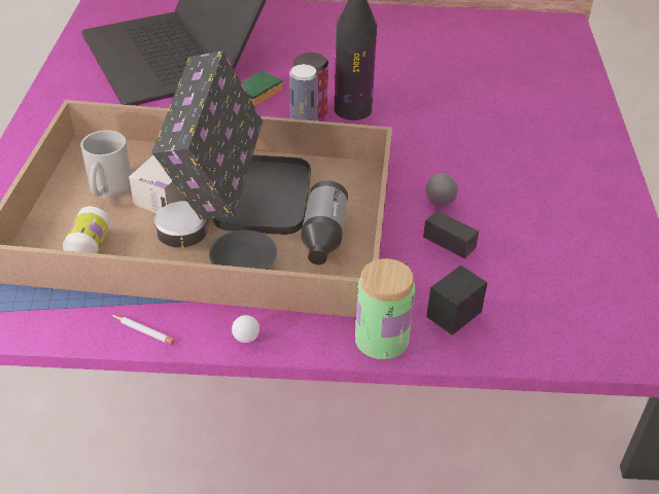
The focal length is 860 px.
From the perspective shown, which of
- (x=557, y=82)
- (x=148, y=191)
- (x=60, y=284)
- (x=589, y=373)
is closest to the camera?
(x=589, y=373)

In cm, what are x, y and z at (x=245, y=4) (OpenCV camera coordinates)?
(-16.9, -48.9, 172.9)

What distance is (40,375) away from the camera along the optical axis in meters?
2.253

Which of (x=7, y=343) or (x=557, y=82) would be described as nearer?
(x=7, y=343)

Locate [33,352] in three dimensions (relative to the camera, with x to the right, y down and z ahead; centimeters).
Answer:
(-42.2, 15.1, 123.2)

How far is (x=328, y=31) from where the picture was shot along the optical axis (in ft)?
6.376

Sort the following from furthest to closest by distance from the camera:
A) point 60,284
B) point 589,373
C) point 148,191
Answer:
point 148,191, point 60,284, point 589,373

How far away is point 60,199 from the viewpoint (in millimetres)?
1478

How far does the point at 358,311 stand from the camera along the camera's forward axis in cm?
119.6

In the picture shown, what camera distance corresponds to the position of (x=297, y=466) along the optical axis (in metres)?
2.060

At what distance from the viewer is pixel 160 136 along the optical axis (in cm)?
129.4

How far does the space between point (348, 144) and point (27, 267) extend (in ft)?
1.952

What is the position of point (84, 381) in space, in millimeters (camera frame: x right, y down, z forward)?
(-636, 349, 2241)

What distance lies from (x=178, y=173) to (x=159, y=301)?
7.73 inches

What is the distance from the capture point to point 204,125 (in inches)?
51.23

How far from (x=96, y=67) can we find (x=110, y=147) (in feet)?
1.270

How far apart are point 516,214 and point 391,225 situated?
221mm

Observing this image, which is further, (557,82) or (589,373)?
(557,82)

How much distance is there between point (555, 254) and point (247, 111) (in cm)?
56.5

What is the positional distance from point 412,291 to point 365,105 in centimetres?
60.1

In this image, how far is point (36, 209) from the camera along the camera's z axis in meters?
1.457

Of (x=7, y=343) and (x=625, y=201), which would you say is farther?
(x=625, y=201)

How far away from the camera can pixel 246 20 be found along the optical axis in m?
1.720
